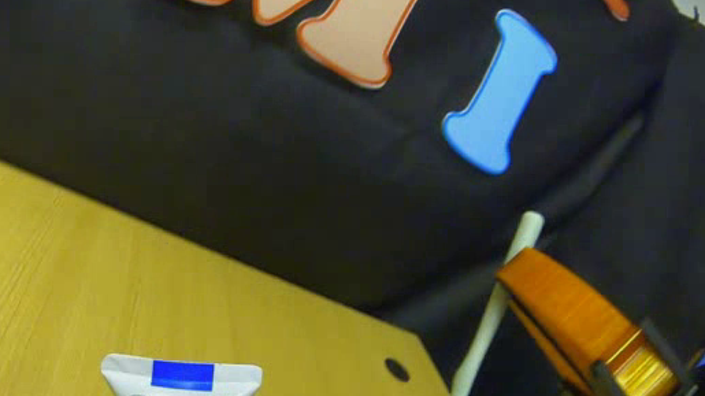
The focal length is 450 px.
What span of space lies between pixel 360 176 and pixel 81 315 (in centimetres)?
41.8

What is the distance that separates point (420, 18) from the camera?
0.550 meters

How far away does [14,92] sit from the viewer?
401 millimetres

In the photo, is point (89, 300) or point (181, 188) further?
point (181, 188)

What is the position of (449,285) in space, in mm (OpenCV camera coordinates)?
(186, 171, 786)

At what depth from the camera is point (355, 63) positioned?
545 mm

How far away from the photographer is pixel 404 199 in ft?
2.169

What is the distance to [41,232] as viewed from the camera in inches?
15.33

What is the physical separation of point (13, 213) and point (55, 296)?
145mm

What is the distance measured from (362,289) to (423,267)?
0.115m

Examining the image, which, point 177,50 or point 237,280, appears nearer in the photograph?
point 177,50

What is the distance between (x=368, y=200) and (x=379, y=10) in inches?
11.84

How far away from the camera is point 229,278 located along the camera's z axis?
57.3cm

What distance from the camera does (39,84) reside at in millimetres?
410

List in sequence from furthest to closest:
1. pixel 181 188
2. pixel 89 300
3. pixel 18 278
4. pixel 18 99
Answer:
pixel 181 188 → pixel 18 99 → pixel 89 300 → pixel 18 278

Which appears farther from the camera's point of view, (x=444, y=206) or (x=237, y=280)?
(x=444, y=206)

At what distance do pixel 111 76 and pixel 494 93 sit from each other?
1.740 feet

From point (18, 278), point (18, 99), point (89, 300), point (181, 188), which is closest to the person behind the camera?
point (18, 278)

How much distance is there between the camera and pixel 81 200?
1.620 ft

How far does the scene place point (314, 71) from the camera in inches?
20.90

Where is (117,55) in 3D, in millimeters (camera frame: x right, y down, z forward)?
(-254, -199, 434)

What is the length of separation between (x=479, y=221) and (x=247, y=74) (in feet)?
1.499

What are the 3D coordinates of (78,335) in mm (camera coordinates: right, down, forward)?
(-235, 137, 311)
